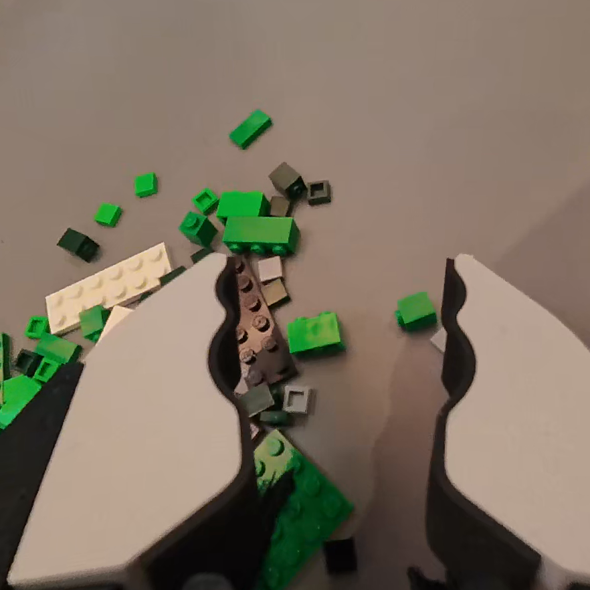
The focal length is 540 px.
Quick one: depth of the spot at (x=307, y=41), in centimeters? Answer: 22.4 cm
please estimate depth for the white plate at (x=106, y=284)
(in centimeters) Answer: 20.0 cm
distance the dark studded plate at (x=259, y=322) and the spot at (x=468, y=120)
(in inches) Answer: 4.0 in
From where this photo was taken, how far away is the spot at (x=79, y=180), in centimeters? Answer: 23.0 cm
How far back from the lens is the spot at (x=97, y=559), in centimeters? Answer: 6.4 cm
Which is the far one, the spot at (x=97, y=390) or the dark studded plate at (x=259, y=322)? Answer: the dark studded plate at (x=259, y=322)
